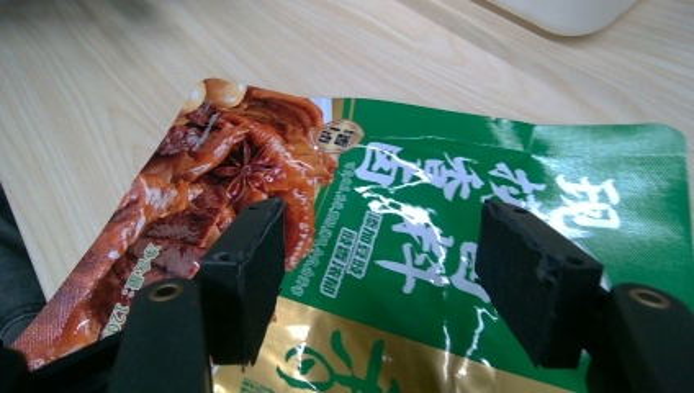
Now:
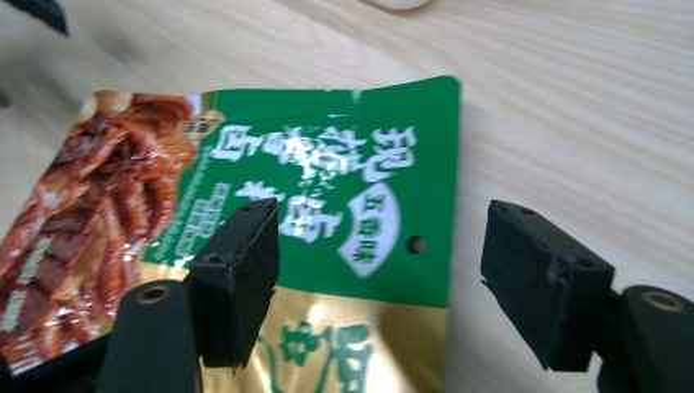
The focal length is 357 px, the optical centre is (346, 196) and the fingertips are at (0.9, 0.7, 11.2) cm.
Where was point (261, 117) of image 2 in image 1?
[409, 137]
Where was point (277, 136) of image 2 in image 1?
[437, 165]
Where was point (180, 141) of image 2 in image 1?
[315, 152]
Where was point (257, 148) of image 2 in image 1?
[413, 175]
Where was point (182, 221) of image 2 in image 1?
[324, 252]
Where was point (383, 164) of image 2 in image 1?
[576, 219]
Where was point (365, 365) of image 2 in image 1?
out of view
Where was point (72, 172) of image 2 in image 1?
[179, 169]
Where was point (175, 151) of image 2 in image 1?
[309, 163]
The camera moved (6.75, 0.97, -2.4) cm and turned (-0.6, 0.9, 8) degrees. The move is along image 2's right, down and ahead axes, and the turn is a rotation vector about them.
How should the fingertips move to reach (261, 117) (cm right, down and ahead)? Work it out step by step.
Same point in image 1: (409, 137)
Lens distortion: small
Without the rotation = (409, 137) rotated by (0.6, -0.9, -8) degrees = (394, 126)
Disparity in x = 394 - 261 = 133 px
Pixels from centre = 394 - 346 = 48 px
Depth = (focal length * move right - pixels from centre * move ahead) / disparity = (357 * 6.75 - 48 * (-2.4)) / 133 = (2409.75 - (-115.2)) / 133 = 2524.95 / 133 = 19.0 cm
Right of the camera = (x - centre x) * depth / focal length = (261 - 346) * 19.0 / 357 = -4.5 cm
Down from the camera = (y - centre y) * depth / focal length = (117 - 196) * 19.0 / 357 = -4.2 cm
Offset = (right, down, depth) - fingertips = (-4.5, -4.2, 19.0) - (0.9, 0.7, 11.2) = (-5.4, -4.9, 7.8) cm
Between the fingers? no
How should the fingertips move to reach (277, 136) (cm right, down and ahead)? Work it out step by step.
Same point in image 1: (437, 165)
Lens distortion: small
Without the rotation = (437, 165) rotated by (0.6, -0.9, -8) degrees = (426, 149)
Disparity in x = 426 - 277 = 149 px
Pixels from centre = 426 - 346 = 80 px
Depth = (focal length * move right - pixels from centre * move ahead) / disparity = (357 * 6.75 - 80 * (-2.4)) / 149 = (2409.75 - (-192)) / 149 = 2601.75 / 149 = 17.5 cm
Right of the camera = (x - centre x) * depth / focal length = (277 - 346) * 17.5 / 357 = -3.4 cm
Down from the camera = (y - centre y) * depth / focal length = (136 - 196) * 17.5 / 357 = -2.9 cm
Offset = (right, down, depth) - fingertips = (-3.4, -2.9, 17.5) - (0.9, 0.7, 11.2) = (-4.3, -3.6, 6.3) cm
Between the fingers? no
